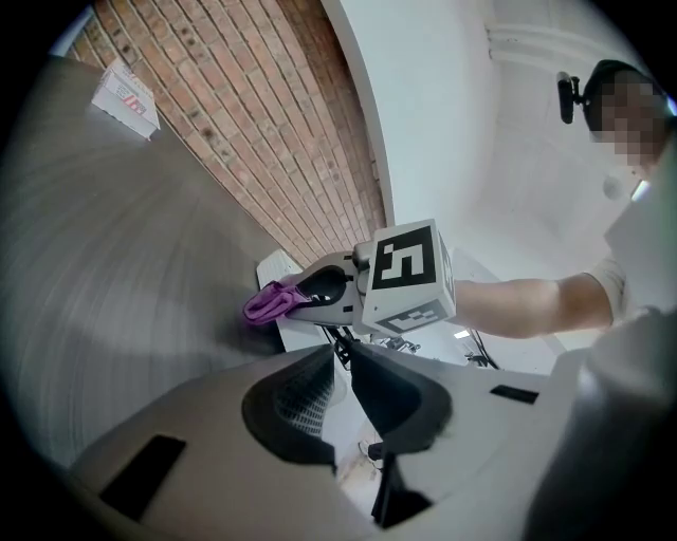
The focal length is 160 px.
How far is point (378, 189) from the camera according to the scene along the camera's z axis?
3.107 feet

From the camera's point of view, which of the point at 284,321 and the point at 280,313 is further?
the point at 284,321

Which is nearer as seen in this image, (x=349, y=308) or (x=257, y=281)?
(x=349, y=308)

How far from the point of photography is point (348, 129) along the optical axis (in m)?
0.610

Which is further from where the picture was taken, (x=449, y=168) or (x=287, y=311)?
(x=449, y=168)

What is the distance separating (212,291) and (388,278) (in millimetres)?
232

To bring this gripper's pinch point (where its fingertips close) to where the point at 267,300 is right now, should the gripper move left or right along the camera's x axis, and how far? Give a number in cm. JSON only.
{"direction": "left", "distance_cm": 10.0}

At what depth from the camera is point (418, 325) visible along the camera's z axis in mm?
133

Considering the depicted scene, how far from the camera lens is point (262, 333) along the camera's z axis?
236mm

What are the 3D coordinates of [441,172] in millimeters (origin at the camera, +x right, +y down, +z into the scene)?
(730, -688, 957)

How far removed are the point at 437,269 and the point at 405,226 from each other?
0.179ft

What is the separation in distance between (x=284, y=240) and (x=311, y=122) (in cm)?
57.7

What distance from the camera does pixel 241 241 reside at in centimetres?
39.7

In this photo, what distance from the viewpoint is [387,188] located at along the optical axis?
0.844 m

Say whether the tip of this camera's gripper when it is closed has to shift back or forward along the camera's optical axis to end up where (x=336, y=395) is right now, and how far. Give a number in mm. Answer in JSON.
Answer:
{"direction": "forward", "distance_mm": 57}

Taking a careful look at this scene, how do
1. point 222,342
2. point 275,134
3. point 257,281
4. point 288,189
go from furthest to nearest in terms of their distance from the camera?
point 288,189, point 275,134, point 257,281, point 222,342

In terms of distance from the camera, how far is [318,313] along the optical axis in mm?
179

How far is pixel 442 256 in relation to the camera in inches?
4.17

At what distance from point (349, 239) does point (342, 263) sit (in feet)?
3.042

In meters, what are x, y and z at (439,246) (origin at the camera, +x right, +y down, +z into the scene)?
(0.072, -0.015, 0.107)

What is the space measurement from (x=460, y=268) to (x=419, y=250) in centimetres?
380.0

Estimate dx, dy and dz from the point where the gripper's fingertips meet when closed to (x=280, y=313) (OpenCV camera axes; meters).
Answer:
(-0.082, 0.004, 0.075)

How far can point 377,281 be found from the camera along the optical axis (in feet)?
0.427

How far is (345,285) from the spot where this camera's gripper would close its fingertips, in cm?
8.0

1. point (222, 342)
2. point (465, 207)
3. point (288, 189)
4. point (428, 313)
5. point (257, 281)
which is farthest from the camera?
point (465, 207)

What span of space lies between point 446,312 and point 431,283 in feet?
0.131

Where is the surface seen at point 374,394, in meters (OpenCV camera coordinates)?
(0.019, 0.073, 0.076)
